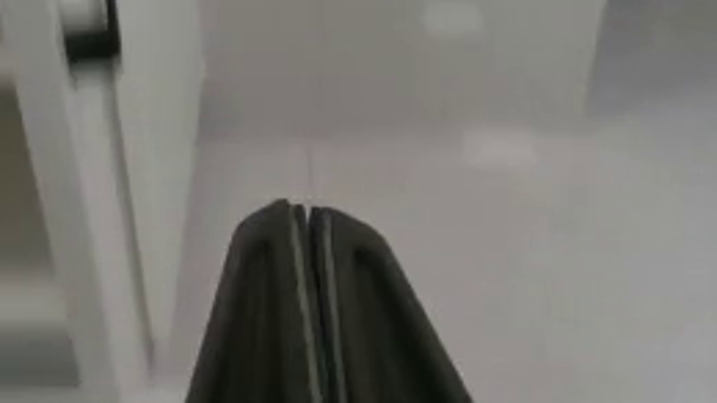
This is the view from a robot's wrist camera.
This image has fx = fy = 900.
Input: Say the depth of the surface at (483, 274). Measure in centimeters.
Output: 117 cm.
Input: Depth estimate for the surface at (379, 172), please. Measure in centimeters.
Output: 136 cm.
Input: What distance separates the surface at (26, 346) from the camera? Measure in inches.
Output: 39 in.
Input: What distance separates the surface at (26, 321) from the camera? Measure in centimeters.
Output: 89 cm.
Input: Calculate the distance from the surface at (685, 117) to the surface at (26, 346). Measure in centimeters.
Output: 105 cm.
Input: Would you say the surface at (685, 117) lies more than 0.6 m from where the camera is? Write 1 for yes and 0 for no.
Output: 1
